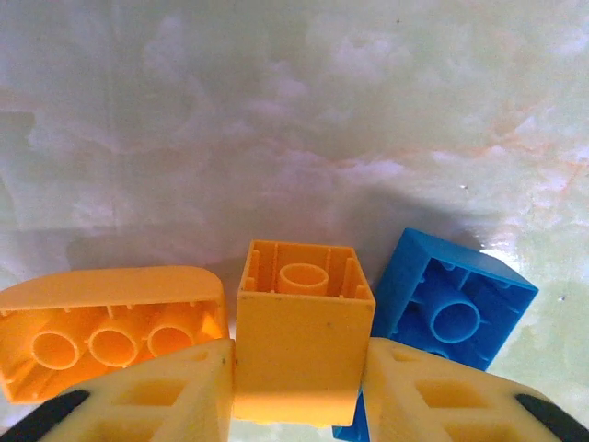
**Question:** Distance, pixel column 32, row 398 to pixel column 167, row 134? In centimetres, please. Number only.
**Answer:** 8.4

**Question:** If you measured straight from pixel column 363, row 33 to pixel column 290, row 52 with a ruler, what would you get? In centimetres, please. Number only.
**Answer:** 1.9

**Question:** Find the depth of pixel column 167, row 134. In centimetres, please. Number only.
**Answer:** 9.9

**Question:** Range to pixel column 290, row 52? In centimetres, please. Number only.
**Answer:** 9.3

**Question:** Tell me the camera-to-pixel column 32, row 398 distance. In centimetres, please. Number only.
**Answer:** 10.1

